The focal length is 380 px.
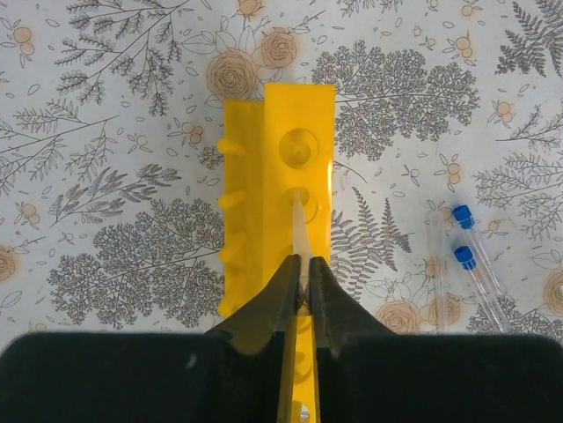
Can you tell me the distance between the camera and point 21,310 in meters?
0.322

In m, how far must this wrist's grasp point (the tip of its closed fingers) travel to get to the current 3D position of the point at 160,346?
0.117

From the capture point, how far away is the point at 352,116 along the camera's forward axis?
0.952 ft

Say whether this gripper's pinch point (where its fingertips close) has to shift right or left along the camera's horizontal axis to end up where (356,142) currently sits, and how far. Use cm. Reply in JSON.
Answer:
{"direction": "right", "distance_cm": 4.9}

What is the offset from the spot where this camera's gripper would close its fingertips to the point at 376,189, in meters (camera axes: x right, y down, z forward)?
(0.066, -0.038, 0.147)

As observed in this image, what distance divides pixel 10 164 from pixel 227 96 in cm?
17.6

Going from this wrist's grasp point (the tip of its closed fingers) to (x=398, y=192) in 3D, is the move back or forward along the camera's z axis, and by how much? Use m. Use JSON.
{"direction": "forward", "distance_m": 0.147}

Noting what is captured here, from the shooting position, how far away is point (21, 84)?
29.9cm

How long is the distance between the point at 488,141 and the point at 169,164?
25.2 centimetres

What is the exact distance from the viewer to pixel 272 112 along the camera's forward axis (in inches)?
6.95

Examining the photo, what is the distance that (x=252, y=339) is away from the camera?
71 mm

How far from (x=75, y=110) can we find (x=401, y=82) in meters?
0.251

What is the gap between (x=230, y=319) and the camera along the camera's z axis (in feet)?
0.285

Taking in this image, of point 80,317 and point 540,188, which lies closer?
point 540,188

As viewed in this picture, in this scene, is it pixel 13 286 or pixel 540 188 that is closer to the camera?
pixel 540 188

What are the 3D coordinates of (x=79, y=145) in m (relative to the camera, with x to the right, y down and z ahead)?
(-0.155, -0.050, 0.303)

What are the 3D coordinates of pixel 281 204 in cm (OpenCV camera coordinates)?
(0.0, -0.4, 18.0)

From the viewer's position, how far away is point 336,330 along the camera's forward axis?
7.7cm

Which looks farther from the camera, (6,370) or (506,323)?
(506,323)

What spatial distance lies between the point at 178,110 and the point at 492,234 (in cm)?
26.9

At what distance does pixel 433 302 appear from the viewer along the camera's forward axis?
1.002 ft

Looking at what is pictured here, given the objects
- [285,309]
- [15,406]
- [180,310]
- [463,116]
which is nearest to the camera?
[15,406]

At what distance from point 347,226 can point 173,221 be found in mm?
139

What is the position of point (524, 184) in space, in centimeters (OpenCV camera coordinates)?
(19.7, -2.2, 29.0)

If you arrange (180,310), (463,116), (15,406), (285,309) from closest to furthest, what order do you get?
(15,406)
(285,309)
(463,116)
(180,310)

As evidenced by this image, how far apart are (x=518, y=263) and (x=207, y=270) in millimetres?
257

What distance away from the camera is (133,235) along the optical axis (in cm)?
31.0
